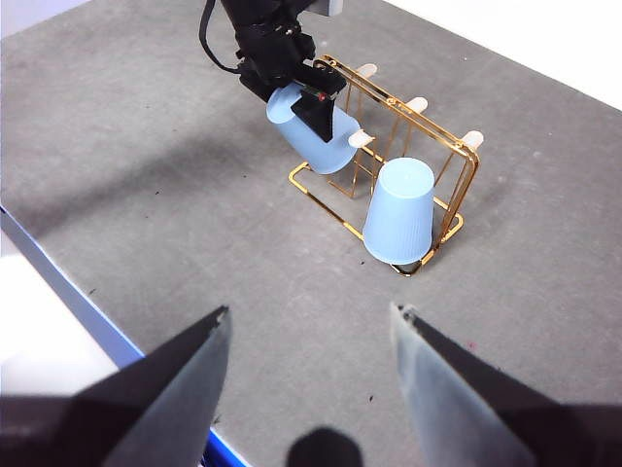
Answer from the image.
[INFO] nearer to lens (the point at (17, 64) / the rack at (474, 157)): The rack at (474, 157)
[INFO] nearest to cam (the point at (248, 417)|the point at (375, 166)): The point at (248, 417)
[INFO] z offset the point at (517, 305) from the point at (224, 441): 9.0 cm
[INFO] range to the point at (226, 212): 58.9 cm
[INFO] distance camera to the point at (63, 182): 60.6 cm
